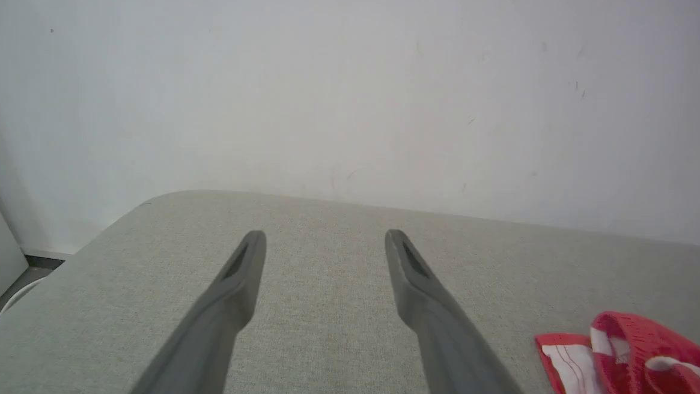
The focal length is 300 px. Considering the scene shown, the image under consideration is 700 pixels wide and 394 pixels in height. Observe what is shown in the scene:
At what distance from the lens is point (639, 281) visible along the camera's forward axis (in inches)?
13.23

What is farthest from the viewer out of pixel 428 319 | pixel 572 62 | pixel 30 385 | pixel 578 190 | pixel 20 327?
pixel 578 190

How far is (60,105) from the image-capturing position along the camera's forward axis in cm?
53.7

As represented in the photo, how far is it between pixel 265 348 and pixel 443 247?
0.745ft

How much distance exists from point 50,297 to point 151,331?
12.2 centimetres

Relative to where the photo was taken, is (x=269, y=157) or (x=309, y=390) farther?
(x=269, y=157)

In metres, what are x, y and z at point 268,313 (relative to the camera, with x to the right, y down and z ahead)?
(-0.068, 0.098, 0.244)

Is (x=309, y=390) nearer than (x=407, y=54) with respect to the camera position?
Yes

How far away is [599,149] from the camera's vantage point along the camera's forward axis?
560 mm

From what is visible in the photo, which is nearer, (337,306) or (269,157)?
(337,306)

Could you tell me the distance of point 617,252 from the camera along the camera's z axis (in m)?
0.396

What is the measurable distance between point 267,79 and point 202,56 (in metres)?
0.117

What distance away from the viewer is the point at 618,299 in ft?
0.990

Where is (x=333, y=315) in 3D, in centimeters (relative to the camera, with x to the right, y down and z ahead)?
(-1.5, 9.9, 24.7)

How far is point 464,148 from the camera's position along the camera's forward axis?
0.564 m

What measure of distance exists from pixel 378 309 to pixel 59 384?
0.237m

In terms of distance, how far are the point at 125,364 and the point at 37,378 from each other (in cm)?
6.0

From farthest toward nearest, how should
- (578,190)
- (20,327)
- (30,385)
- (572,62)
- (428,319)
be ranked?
(578,190) → (572,62) → (20,327) → (30,385) → (428,319)

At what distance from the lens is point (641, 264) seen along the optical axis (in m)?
0.372

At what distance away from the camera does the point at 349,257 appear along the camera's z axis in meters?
0.319

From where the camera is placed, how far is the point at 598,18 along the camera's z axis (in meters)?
0.457

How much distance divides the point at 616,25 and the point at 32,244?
53.32 inches

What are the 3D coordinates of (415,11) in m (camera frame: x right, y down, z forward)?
(0.101, -0.290, 0.459)
